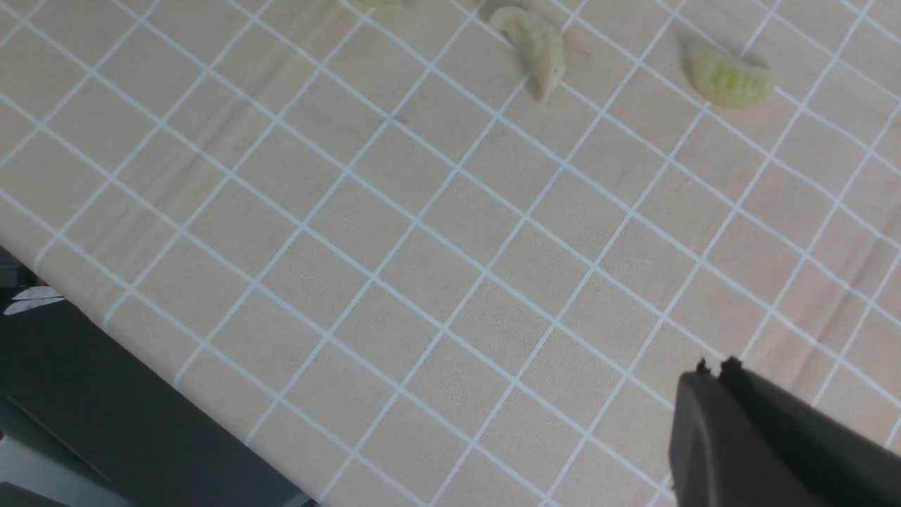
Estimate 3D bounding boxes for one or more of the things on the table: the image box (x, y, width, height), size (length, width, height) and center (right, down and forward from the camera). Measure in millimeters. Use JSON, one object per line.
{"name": "pale curved fruit slice", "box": [686, 42, 90, 66], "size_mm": [54, 30, 24], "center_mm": [162, -106, 381]}

